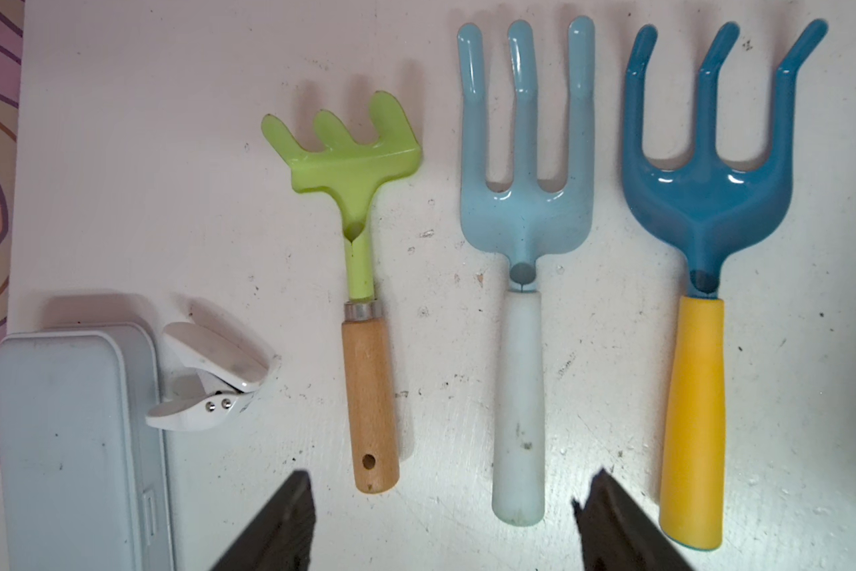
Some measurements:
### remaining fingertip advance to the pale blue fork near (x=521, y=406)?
9.1 cm.

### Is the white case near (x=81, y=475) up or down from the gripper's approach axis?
Down.

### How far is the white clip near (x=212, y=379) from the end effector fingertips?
18.8 cm.

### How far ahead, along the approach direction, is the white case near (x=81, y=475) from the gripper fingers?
10.3 cm.

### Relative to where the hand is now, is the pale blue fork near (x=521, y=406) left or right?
Right.

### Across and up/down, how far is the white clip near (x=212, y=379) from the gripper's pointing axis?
12.3 cm to the left / 7.8 cm down.

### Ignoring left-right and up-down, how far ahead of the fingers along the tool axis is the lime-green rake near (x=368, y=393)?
10.4 cm.

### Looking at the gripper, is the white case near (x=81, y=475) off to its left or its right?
Left.

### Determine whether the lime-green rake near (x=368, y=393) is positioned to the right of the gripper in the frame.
No.

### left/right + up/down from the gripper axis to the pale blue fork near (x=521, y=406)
3.5 cm to the right / 6.7 cm down.

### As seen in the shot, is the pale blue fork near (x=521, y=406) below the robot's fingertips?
No.

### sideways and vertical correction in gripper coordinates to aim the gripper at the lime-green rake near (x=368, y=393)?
3.8 cm to the left / 7.2 cm down.

